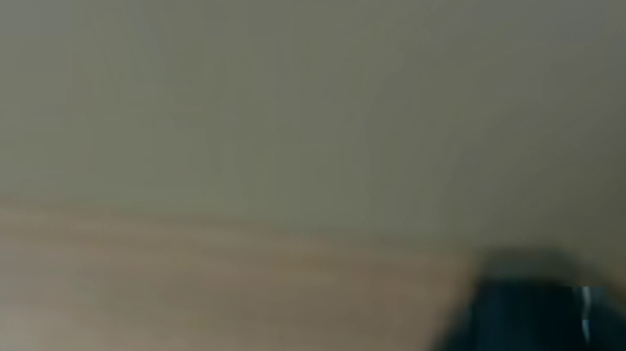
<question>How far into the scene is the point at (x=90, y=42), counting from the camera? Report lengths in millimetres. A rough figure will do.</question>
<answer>The point at (x=90, y=42) appears at a camera distance of 542 mm.</answer>
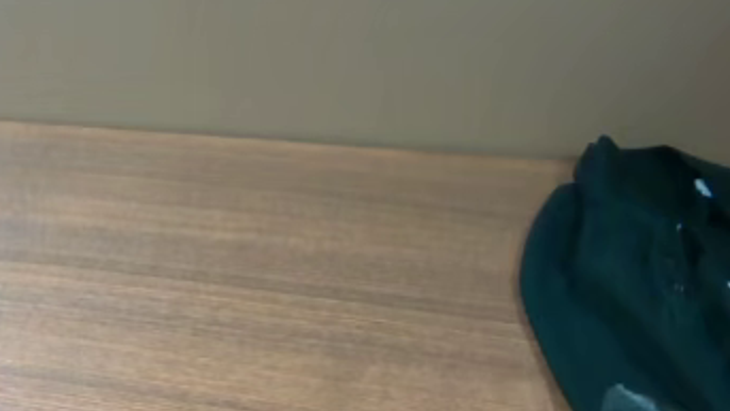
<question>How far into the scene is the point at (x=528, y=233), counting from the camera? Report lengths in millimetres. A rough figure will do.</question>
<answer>The point at (x=528, y=233) appears at a camera distance of 514 mm.</answer>
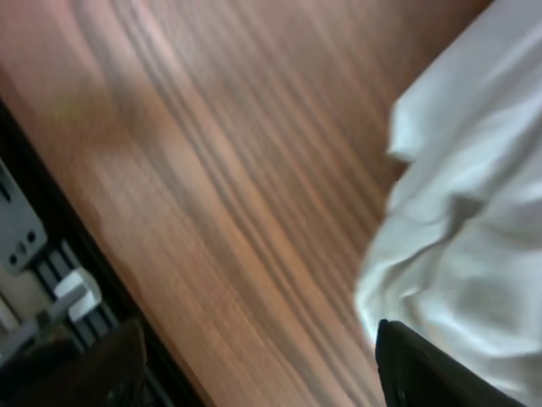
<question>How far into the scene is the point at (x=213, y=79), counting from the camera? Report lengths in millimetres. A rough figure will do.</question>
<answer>The point at (x=213, y=79) appears at a camera distance of 185 mm.</answer>
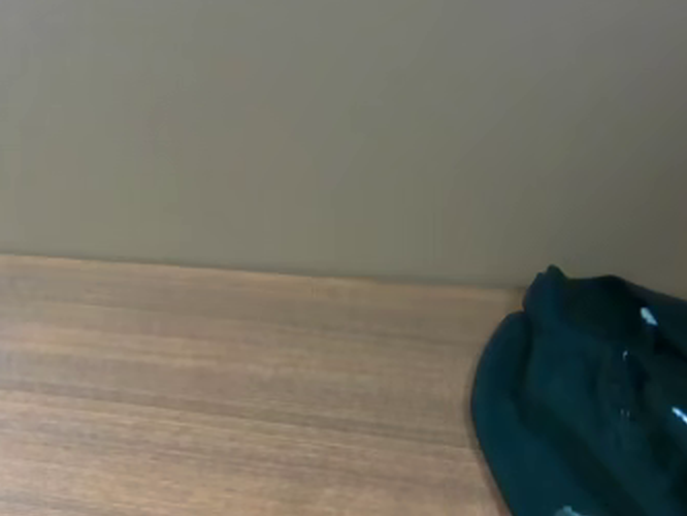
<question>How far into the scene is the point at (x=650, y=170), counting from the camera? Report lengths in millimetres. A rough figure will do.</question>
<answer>The point at (x=650, y=170) appears at a camera distance of 593 mm.</answer>
